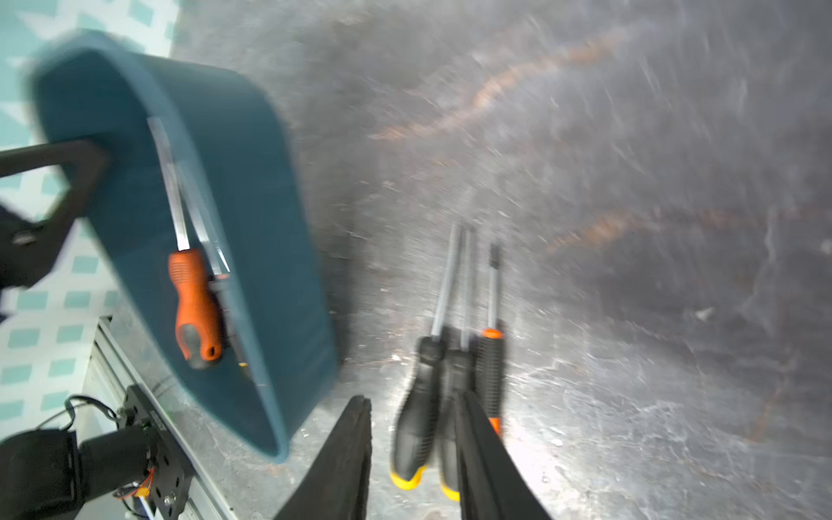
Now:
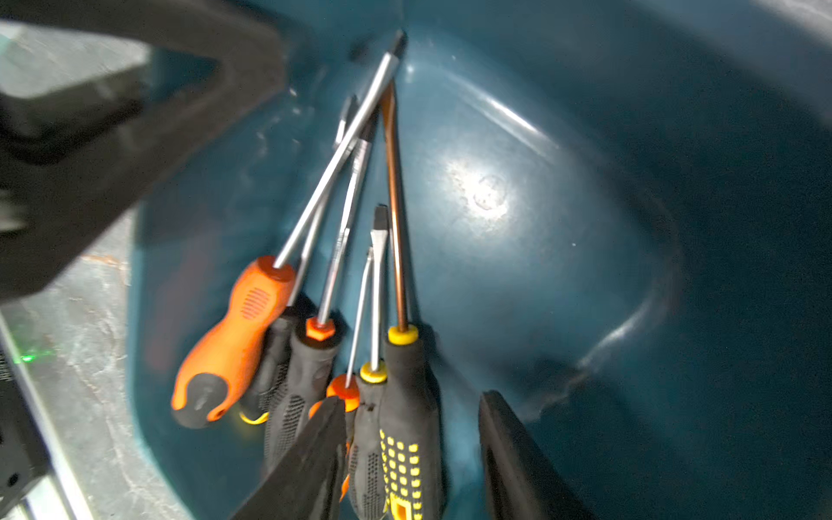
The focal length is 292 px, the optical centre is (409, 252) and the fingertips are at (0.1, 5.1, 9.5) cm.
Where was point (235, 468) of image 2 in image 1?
[240, 390]
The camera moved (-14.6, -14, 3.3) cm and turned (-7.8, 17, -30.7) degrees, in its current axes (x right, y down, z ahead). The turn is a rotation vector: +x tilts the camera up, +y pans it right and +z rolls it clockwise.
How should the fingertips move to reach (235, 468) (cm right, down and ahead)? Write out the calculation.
Match in image 1: (240, 390)
Lens distortion: small
With the camera's turn undone = (240, 390) rotated by (7.8, -17, 30.7) degrees = (54, 222)
Shift in y = 222 - 468 = -246 px
Pixels from centre = 222 - 252 = -30 px
Depth = (focal length * move down - pixels from centre * move ahead) / shift = (292 * (-14) - (-30) * 3.3) / (-246) = (-4088 - (-99)) / (-246) = -3989 / (-246) = 16.2 cm
Right of the camera: about -9.7 cm
Down from the camera: about 11.2 cm
Offset = (right, down, depth) - fingertips = (-9.7, 11.2, 16.2) - (0.1, 5.1, 9.5) = (-9.8, 6.1, 6.7) cm
If I closed now, would that point be between the fingertips? no
